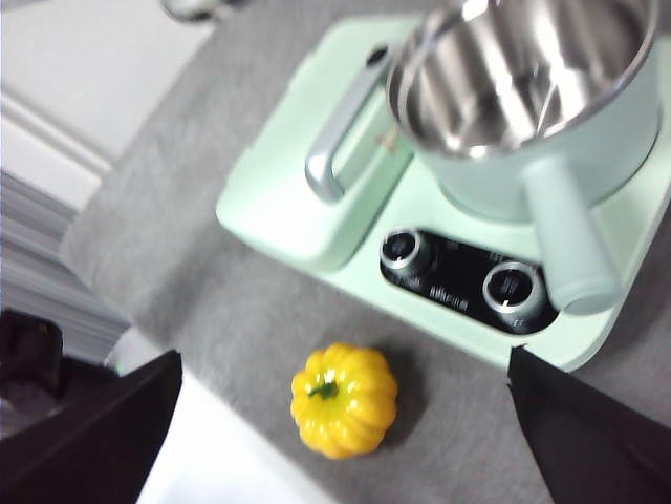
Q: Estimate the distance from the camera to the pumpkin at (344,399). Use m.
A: 0.336 metres
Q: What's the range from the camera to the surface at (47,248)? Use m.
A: 1.392 metres
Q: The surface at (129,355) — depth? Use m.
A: 0.569 metres
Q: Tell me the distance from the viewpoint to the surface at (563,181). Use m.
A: 0.255 metres
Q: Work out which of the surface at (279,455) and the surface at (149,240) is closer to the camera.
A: The surface at (279,455)
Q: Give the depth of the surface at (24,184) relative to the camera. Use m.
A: 1.314 metres
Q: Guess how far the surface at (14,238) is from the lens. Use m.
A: 1.323 metres
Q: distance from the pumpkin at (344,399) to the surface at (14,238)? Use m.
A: 1.356 metres
